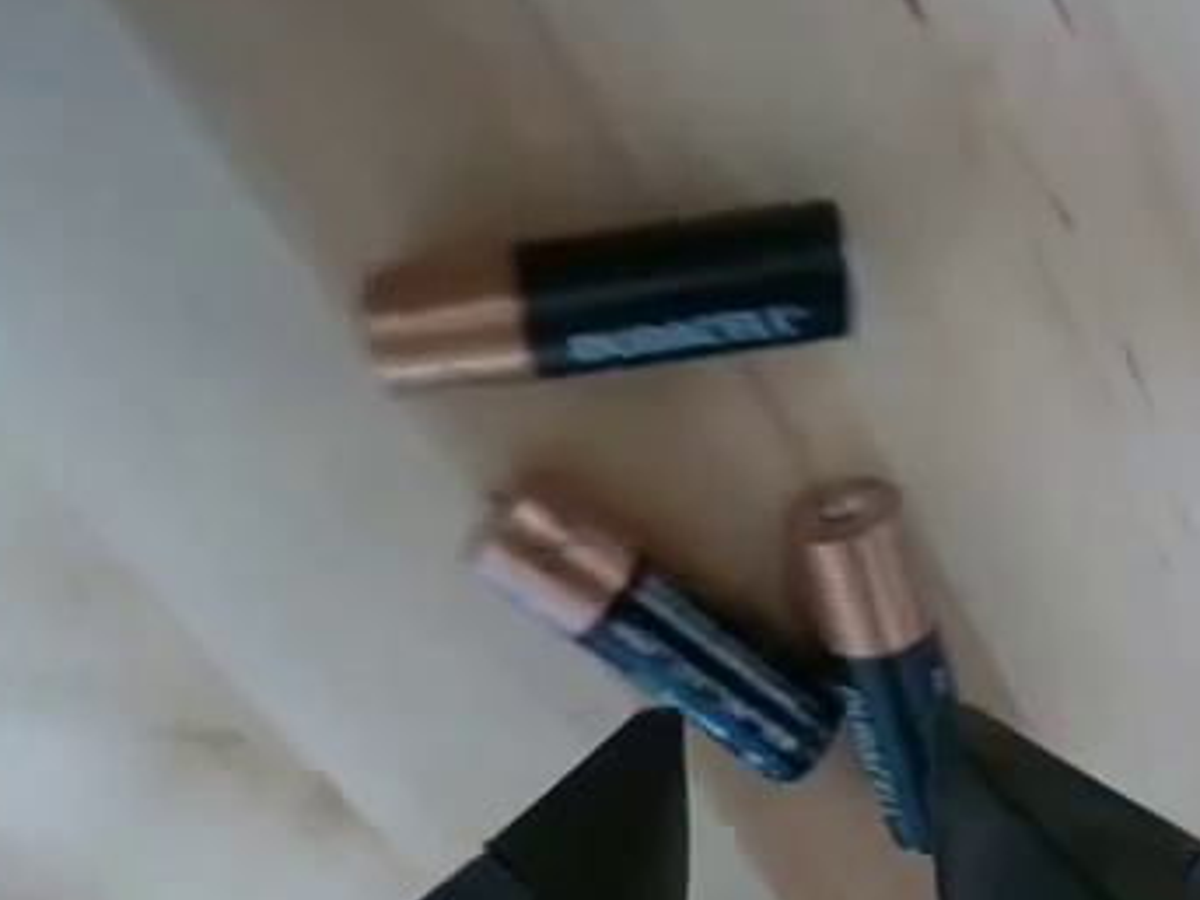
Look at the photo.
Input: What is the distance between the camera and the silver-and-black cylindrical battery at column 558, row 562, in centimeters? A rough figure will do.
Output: 13 centimeters
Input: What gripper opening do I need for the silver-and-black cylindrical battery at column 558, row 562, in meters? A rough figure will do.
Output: 0.01 meters
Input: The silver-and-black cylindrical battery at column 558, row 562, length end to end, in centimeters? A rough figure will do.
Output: 5 centimeters
